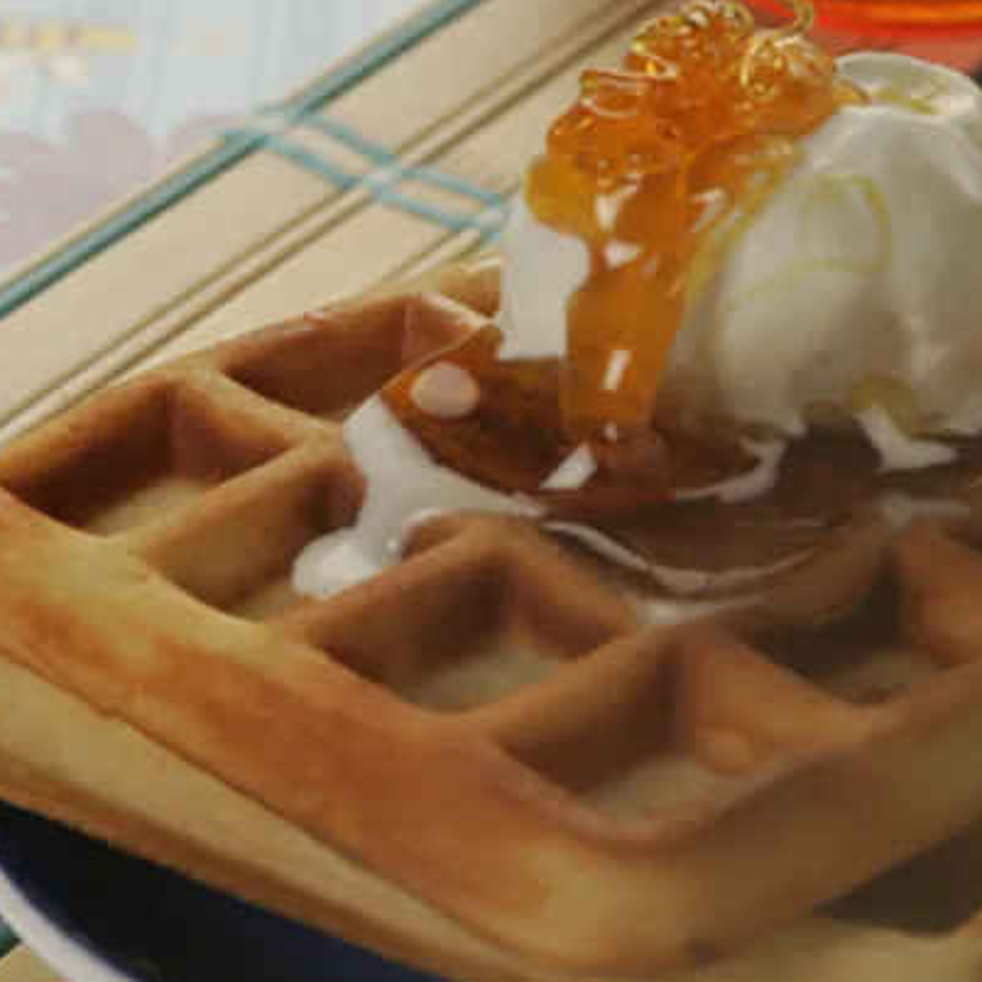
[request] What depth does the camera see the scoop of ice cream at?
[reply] The scoop of ice cream sits about 373 mm away.
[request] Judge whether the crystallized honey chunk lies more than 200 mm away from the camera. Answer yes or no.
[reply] yes
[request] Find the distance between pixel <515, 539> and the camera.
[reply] Roughly 374 mm.
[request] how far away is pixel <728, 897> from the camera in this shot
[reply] About 337 mm.
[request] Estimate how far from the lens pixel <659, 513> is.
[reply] That's 378 mm.
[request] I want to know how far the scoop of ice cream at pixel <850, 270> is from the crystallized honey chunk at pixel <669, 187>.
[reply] Estimated: 19 mm.
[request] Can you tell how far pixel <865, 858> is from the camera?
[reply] I'd estimate 345 mm.
